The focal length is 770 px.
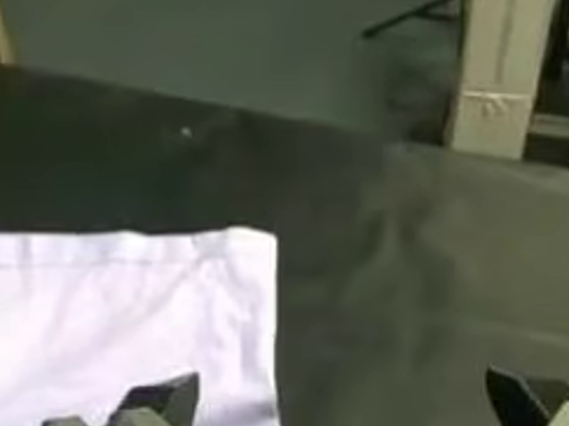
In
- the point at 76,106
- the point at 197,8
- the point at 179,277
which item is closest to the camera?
the point at 179,277

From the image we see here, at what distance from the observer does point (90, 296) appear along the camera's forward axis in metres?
0.351

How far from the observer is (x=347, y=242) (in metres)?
0.388

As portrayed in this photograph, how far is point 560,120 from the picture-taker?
199.6cm

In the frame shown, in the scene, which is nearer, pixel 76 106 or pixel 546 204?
pixel 546 204

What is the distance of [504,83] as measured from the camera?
1.152m

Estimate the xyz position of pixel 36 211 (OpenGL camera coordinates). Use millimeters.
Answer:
(-128, 1, -403)

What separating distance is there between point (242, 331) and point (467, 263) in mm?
119

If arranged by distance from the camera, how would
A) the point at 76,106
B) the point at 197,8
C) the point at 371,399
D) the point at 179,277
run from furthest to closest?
the point at 197,8 > the point at 76,106 > the point at 179,277 > the point at 371,399

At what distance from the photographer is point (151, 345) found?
329 mm

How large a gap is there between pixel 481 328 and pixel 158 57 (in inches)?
80.96

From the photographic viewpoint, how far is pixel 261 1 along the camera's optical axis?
8.466 ft

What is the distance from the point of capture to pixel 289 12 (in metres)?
2.518

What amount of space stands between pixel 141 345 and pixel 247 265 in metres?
0.065

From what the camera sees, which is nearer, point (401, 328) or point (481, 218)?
point (401, 328)

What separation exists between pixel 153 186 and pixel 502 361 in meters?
0.204

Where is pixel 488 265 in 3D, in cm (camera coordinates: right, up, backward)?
(10.0, -2.6, -37.5)

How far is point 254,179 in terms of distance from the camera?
42.7cm

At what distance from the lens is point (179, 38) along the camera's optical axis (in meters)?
2.377

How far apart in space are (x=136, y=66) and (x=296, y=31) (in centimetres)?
51.7

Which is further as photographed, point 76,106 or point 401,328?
point 76,106

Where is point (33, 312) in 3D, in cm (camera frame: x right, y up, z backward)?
(-11.0, -4.4, -34.2)

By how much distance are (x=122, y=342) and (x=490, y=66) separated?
936 mm
